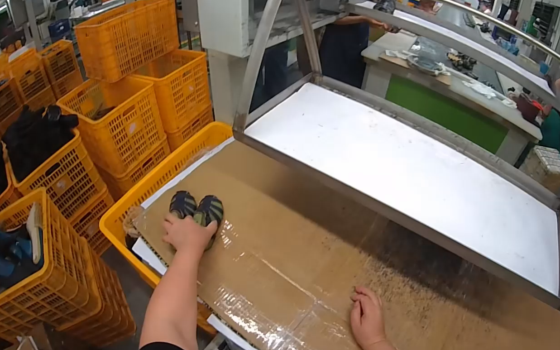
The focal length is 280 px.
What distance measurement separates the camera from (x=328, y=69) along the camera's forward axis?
1.906 meters

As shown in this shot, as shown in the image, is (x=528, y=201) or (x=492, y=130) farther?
(x=492, y=130)

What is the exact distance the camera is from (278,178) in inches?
31.76

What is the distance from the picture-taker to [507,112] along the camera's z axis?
1406 mm

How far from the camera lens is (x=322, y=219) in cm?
69.4

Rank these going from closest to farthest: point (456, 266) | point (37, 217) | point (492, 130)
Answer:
point (456, 266) < point (37, 217) < point (492, 130)

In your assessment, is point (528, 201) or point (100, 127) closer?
point (528, 201)

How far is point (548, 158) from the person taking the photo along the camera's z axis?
4.024 feet

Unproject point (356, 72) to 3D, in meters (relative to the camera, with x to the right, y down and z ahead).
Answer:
(0.538, -0.723, 1.827)

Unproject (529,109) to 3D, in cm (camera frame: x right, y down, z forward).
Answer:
(182.3, -49.6, 138.7)

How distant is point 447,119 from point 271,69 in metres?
1.386

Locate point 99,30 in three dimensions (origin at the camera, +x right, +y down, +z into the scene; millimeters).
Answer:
(-1020, -816, 1167)

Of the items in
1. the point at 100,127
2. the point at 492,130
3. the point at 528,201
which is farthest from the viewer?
the point at 492,130

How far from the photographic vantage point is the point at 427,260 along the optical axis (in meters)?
0.602

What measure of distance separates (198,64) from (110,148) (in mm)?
801

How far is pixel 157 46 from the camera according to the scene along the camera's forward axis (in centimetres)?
163.3

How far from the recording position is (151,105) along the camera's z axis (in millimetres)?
1476

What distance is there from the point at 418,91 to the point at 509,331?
1593 millimetres

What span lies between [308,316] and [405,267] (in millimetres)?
264

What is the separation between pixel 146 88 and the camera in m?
1.364

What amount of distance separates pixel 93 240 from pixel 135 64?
1.146 metres

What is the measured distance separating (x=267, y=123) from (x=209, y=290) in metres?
0.389

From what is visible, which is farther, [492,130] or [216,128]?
[492,130]
